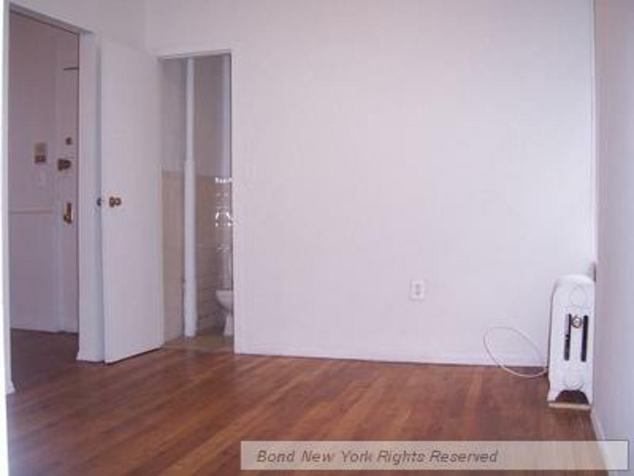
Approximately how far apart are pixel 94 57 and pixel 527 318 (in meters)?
3.07

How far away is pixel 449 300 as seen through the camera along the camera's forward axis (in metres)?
3.75

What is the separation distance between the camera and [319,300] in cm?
397

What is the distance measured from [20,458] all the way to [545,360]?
2764 mm

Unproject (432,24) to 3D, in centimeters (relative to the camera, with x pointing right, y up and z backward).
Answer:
(70, 130, -376)

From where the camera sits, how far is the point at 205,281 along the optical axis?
4.96 metres

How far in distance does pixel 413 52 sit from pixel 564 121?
0.99m

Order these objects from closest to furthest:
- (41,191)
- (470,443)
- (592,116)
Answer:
(470,443)
(592,116)
(41,191)

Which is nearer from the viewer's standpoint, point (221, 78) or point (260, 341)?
point (260, 341)

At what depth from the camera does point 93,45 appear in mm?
3818

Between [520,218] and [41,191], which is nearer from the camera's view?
[520,218]

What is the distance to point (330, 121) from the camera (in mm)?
3939

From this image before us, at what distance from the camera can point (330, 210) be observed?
155 inches

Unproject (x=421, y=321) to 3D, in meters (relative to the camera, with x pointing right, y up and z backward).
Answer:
(0.64, -0.52, -3.79)

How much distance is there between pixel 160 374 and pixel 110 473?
4.63ft

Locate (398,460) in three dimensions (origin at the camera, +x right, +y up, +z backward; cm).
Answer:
(29, -80, -222)

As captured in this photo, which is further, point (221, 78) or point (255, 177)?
point (221, 78)

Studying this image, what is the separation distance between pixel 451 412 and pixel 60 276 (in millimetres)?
3431

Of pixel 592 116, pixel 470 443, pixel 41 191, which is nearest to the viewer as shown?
pixel 470 443

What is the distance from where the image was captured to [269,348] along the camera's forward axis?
4051 millimetres

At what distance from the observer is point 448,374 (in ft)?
11.5

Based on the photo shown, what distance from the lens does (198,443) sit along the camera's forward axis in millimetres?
2398

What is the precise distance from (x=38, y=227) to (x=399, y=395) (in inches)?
133
